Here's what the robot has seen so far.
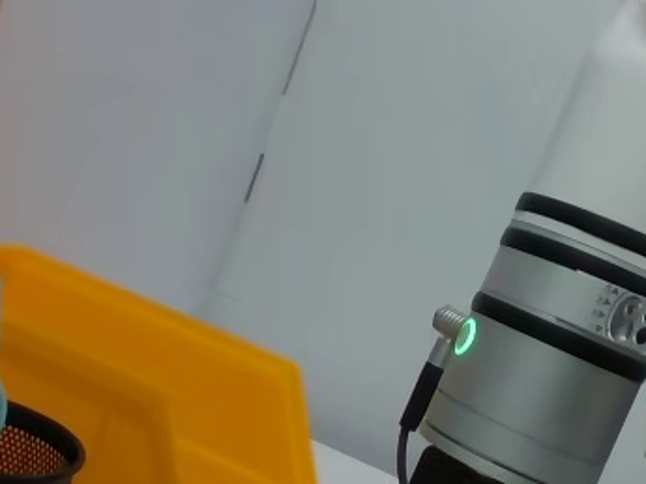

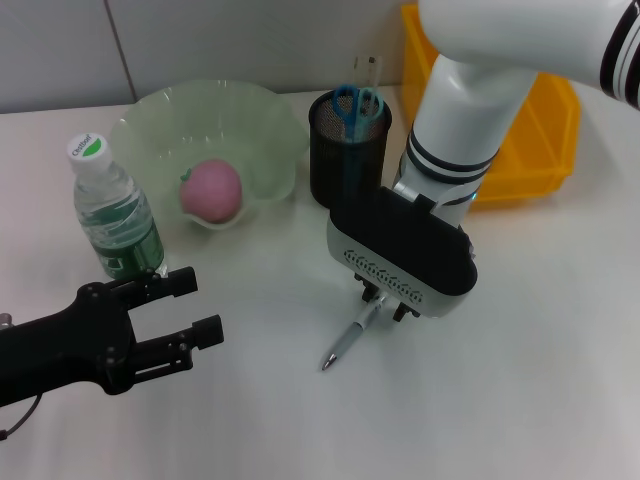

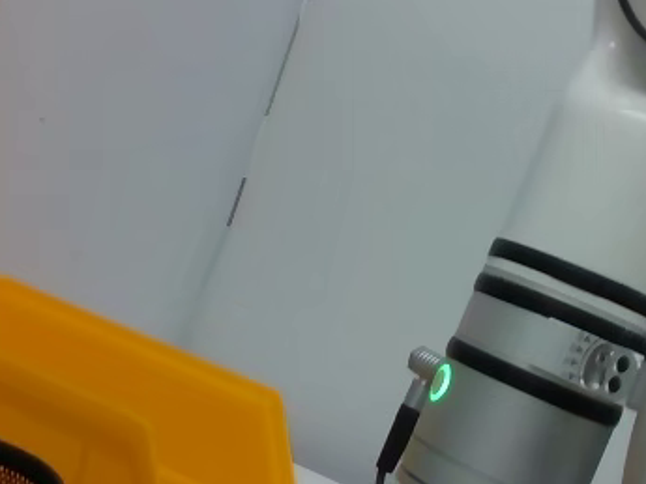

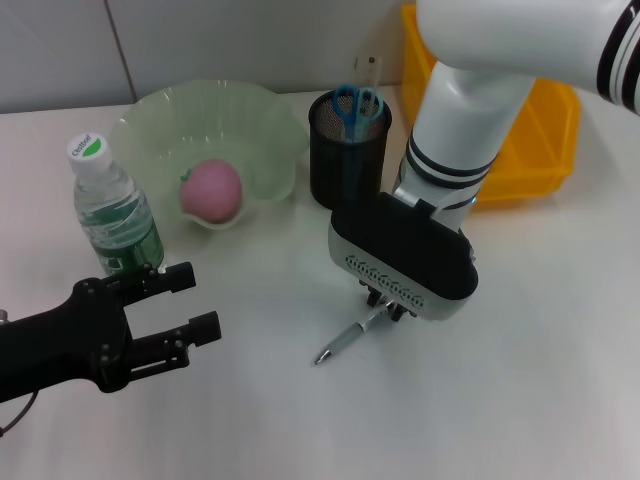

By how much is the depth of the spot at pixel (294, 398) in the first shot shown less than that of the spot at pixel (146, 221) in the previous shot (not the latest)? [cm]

25.8 centimetres

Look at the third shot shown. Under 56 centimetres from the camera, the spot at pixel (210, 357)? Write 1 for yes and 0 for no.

0

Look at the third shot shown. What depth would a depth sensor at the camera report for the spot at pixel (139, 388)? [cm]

60.9 centimetres

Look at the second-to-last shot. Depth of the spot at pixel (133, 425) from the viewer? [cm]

46.3 centimetres

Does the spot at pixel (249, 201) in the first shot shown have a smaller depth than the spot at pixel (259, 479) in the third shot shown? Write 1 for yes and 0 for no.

0

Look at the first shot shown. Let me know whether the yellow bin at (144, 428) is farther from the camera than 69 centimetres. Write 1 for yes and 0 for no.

0

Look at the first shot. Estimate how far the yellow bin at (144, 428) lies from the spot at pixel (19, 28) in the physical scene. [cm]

25.2 centimetres

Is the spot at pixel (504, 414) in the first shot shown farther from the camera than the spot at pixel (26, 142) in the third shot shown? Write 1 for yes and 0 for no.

0

